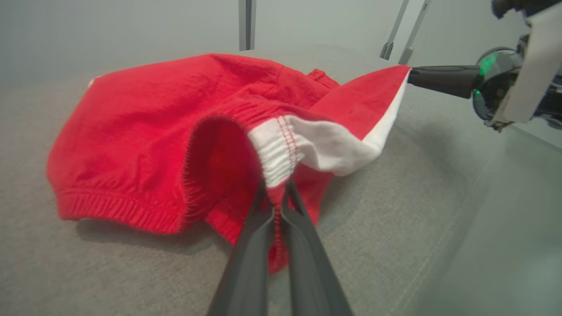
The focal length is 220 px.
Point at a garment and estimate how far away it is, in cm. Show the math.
Pixel: (121, 163)
Edges: (57, 138), (375, 158)
Apparent size = √((375 − 57)² + (158 − 138)²) = 319 px
True size ≈ 21.6 cm
Depth = focal length × true size ÷ apparent size = 220 × 21.6 ÷ 319 = 14.9 cm
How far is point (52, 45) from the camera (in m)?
0.442
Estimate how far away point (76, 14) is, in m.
0.438
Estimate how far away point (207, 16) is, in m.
0.609
